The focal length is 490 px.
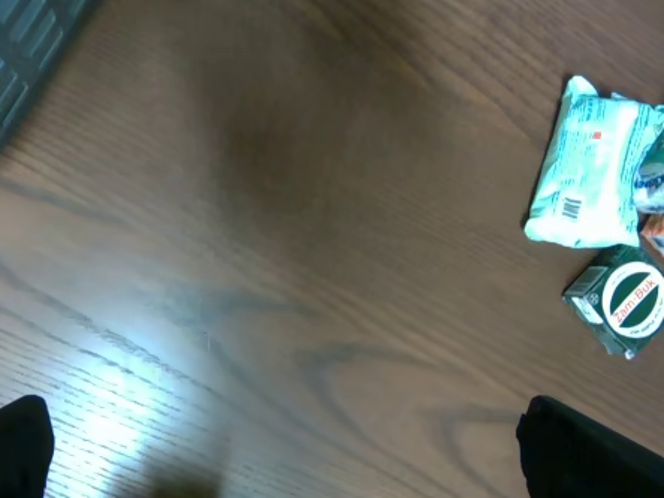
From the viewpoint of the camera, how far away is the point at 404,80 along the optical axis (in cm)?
35.8

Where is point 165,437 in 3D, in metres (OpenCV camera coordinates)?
(-0.113, 0.128, 0.318)

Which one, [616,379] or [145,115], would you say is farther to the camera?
[616,379]

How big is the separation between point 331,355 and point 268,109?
0.177m

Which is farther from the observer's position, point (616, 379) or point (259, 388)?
point (616, 379)

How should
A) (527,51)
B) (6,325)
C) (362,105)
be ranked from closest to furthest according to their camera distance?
(6,325) → (362,105) → (527,51)

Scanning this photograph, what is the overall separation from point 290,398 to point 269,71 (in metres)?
0.228

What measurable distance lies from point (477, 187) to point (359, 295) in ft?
0.394

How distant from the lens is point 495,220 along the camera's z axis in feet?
1.236

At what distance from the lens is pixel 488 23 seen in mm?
374

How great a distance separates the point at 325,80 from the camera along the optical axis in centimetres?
34.3

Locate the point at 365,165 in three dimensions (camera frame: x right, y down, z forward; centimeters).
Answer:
(2.3, -6.0, 35.1)

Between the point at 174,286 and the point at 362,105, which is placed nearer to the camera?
the point at 174,286

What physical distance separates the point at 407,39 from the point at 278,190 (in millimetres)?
145

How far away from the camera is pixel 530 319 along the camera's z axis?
385mm

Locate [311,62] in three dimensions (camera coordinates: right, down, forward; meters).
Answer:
(-0.015, -0.131, 0.340)

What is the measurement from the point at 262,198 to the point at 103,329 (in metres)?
0.138

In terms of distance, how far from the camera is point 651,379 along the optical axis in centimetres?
41.2

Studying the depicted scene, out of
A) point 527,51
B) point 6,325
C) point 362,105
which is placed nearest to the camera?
point 6,325

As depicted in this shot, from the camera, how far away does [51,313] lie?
299mm

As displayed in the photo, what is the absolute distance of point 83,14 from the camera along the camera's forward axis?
29.1cm

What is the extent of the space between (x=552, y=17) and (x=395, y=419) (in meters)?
0.326

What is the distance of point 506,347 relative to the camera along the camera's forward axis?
380mm
